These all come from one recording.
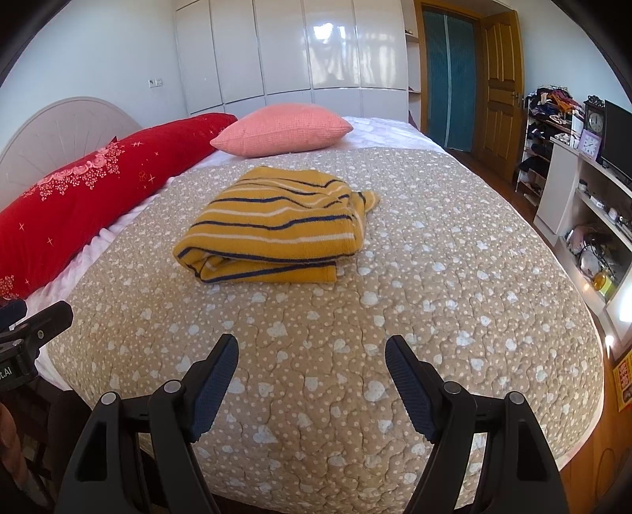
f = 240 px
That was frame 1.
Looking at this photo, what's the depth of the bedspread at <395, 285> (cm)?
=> approximately 24.3 cm
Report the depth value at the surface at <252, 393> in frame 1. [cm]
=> approximately 17.4 cm
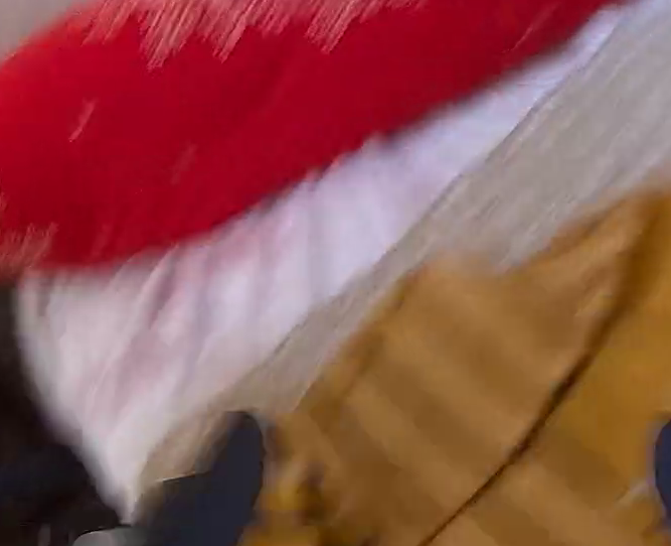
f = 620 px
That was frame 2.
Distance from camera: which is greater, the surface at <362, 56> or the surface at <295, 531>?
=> the surface at <362, 56>
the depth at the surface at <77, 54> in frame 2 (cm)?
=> approximately 46.8 cm
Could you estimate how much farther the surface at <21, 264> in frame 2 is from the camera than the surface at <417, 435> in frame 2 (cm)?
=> approximately 22.4 cm
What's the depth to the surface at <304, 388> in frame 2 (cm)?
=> approximately 38.7 cm
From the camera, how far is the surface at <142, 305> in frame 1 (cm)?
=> approximately 25.4 cm
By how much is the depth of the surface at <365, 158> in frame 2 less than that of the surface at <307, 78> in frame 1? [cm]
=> 103.4 cm
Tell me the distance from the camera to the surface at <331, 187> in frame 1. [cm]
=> approximately 32.1 cm
